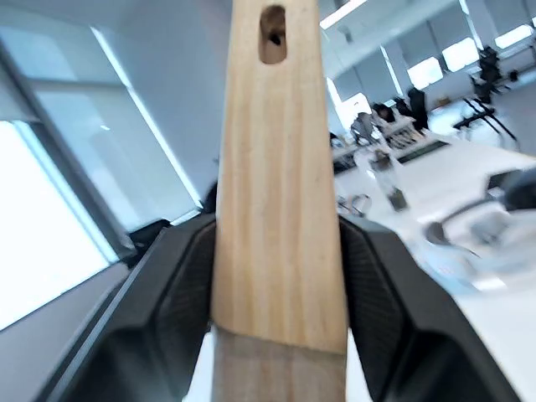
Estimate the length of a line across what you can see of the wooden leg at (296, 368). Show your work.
Physical size ~ 3.7 cm
Endpoints: (214, 365), (345, 370)
Size in pixels = sqrt((345 - 214)**2 + (370 - 365)**2) = 131 px
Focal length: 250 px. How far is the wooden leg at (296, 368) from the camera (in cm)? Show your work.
Depth = focal length * physical size / size in pixels = 250 * 3.7 / 131 = 7.1 cm
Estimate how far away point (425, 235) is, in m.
0.48
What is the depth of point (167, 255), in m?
0.06
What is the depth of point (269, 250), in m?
0.08
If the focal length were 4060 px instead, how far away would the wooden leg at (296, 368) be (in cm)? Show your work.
Depth = focal length * physical size / size in pixels = 4060 * 3.7 / 131 = 114.7 cm
